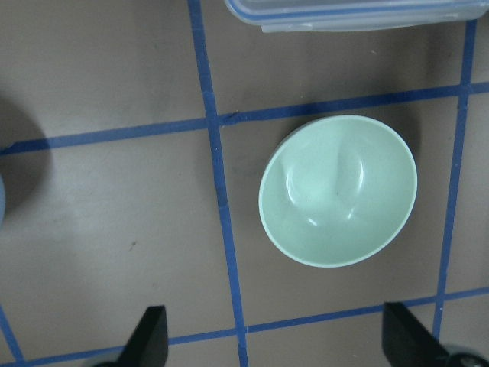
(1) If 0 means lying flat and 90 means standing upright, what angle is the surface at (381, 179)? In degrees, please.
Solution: 59
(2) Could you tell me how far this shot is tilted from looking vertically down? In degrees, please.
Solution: 22
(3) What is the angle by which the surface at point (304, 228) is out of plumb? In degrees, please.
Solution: 28
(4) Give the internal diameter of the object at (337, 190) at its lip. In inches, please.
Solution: 5.1
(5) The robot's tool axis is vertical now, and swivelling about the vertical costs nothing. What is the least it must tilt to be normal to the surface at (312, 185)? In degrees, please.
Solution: 1
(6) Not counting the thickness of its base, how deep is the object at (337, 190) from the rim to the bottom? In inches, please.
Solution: 2.1
